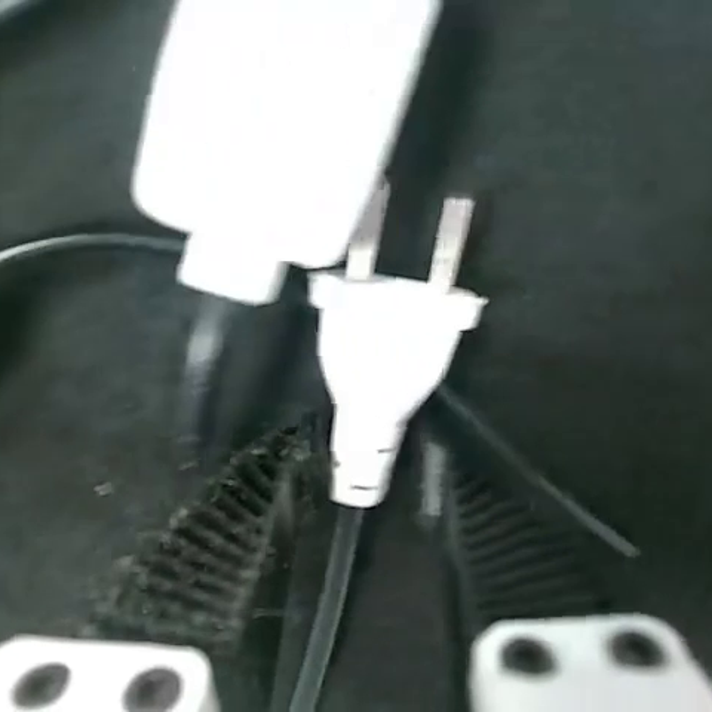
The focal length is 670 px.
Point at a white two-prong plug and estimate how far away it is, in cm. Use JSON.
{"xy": [390, 330], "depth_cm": 9.6}
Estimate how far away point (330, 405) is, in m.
0.11
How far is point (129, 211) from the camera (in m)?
0.10
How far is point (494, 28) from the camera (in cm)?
9.4
